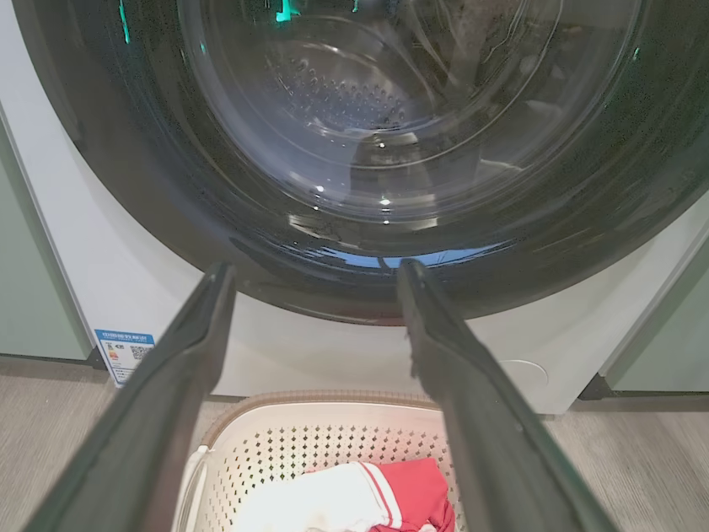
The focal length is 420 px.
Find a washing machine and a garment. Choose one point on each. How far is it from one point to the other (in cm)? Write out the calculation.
Washing machine: pixel (309, 104), depth ≈ 33.4 cm
Garment: pixel (377, 501), depth ≈ 40.5 cm
Difference in the image plane ≈ 37.4 cm
Depth difference = 40.5 − 33.4 = 7.1 cm
Distance = √(difference in the image plane² + depth difference²) = √(37.4² + 7.1²) = 38.1 cm
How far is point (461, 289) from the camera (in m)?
0.356
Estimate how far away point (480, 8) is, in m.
0.288
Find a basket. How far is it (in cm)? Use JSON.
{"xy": [291, 433], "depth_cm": 43.9}
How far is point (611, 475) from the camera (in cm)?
51.4
